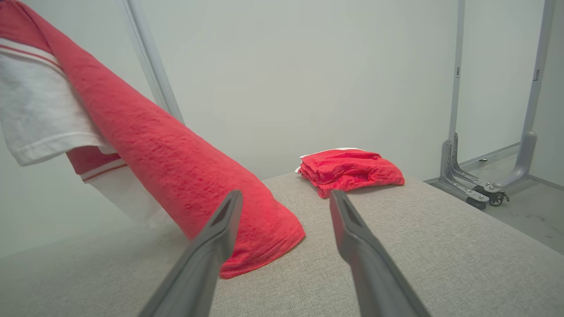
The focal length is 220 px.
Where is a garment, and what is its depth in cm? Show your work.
Pixel: (345, 168)
Edges: (303, 177), (391, 163)
Size in the image = √((391 - 303)² + (177 - 163)²) = 89 px
Real size ≈ 16.7 cm
Depth = focal length · real size / size in the image = 220 · 16.7 / 89 = 41.3 cm
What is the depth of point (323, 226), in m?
0.311
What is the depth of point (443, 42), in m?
0.707
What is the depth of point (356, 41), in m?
0.685
